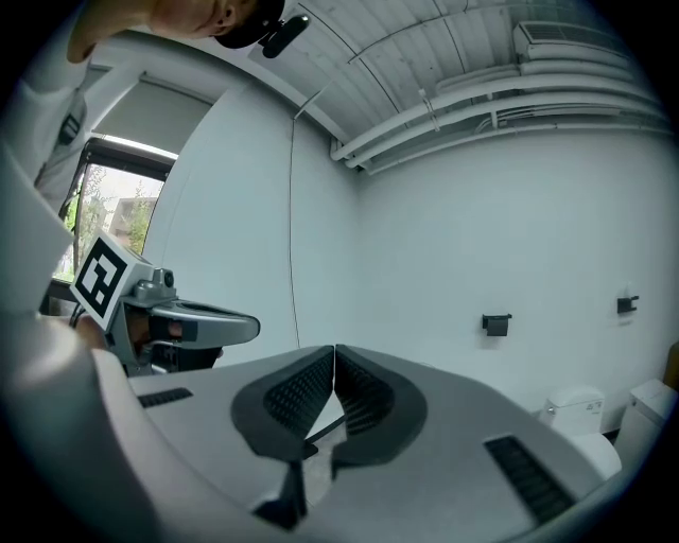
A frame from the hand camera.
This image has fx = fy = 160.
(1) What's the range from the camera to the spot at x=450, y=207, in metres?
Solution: Approximately 1.073 m.
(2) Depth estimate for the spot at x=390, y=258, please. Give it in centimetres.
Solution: Approximately 137.7 cm.
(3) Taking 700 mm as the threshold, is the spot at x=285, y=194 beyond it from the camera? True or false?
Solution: True.
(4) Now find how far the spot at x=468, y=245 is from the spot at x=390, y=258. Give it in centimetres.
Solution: Approximately 63.1 cm.
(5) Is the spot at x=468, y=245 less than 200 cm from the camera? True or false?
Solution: True.
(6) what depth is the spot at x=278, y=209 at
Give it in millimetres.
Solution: Approximately 972 mm.
